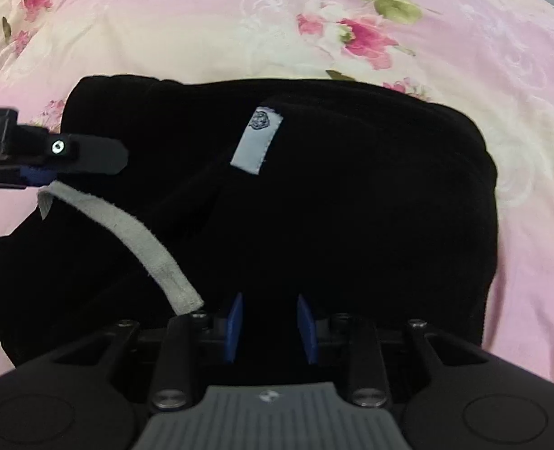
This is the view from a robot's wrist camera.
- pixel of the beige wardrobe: beige wardrobe not visible
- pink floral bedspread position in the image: <184, 6>
